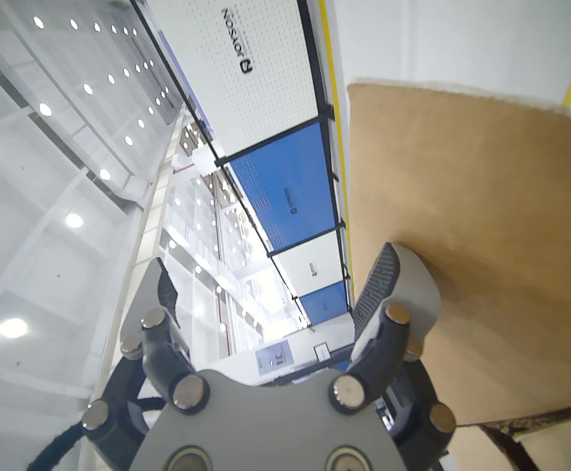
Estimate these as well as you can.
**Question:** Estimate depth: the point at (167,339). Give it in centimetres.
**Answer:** 7.4

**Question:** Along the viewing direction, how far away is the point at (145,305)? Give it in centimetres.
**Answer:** 8.8

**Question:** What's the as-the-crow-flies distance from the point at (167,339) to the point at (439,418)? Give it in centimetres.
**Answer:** 8.8

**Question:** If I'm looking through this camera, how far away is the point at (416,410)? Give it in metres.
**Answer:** 0.065

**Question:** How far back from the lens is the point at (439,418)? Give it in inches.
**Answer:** 2.3

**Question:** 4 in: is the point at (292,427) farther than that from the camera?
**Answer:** no

